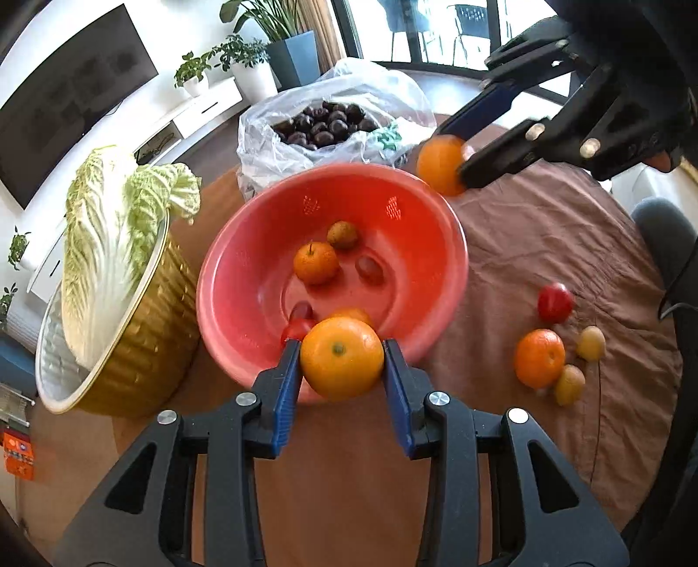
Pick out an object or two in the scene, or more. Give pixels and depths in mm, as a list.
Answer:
- gold basin (143, 349): 159 mm
- brown cloth (545, 244): 200 mm
- red bowl (244, 244): 225 mm
- orange (341, 357): 97 mm

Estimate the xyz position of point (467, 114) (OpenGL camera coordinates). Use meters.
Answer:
(0.072, 0.095, -0.121)

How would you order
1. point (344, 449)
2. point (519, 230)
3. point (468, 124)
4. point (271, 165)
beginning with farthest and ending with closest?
point (271, 165)
point (519, 230)
point (344, 449)
point (468, 124)

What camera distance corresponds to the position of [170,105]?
1.40 metres

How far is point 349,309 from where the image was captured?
0.19m

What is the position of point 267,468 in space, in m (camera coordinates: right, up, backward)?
(-0.054, -0.137, -0.156)

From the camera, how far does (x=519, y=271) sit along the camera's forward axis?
195mm

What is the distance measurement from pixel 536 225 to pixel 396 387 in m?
0.23

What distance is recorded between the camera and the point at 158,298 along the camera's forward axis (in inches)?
6.90

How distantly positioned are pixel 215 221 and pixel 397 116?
0.30 meters

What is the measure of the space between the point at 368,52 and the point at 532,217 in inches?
110.01

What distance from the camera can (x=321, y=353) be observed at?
0.10 m

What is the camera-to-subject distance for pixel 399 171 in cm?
20.6

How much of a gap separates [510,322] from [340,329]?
0.15 m

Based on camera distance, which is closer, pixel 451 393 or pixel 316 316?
pixel 451 393

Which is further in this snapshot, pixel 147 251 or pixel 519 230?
pixel 519 230

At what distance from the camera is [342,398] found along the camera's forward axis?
98 mm

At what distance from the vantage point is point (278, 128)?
1.120ft
